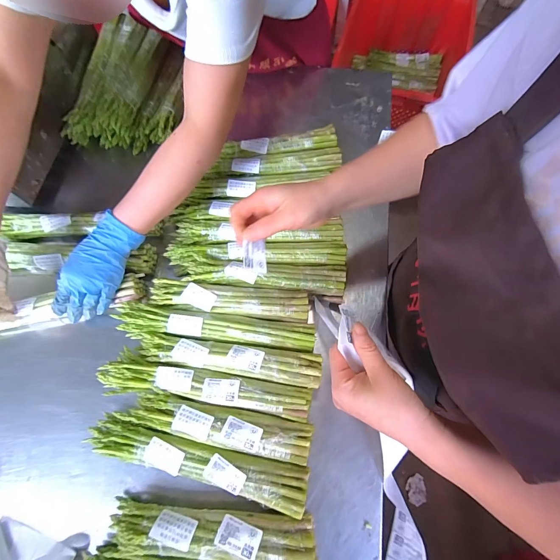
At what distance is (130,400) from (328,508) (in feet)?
1.040

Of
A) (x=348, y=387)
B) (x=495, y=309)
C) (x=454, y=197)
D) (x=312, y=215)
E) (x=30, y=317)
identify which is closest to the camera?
(x=495, y=309)

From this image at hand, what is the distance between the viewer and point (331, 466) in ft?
1.336

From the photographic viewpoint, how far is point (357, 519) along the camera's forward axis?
0.387 meters

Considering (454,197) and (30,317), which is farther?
(30,317)

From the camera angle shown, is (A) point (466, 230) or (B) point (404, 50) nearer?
(A) point (466, 230)

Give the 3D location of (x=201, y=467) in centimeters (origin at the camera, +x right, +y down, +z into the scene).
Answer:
(-10.0, 23.8, 37.4)

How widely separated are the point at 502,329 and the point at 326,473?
317mm

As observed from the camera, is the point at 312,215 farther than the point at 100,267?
No

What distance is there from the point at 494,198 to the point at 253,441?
362 mm

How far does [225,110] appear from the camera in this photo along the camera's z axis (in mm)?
403

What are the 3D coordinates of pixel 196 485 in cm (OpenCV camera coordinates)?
(-11.2, 27.6, 39.5)

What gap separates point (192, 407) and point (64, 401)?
210 mm

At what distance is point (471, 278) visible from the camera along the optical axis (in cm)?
23.4

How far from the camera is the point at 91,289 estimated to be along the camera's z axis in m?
0.427

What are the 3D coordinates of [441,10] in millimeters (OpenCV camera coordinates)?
(622, -1041, 1138)

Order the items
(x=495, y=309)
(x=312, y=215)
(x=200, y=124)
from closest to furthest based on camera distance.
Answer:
(x=495, y=309), (x=312, y=215), (x=200, y=124)

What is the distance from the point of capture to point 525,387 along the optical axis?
0.600ft

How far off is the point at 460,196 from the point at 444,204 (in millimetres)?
15

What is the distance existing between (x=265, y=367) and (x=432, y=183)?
30.1 centimetres

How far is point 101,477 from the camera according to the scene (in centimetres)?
40.7

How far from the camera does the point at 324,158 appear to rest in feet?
1.771

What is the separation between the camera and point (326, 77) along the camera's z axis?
67.5cm
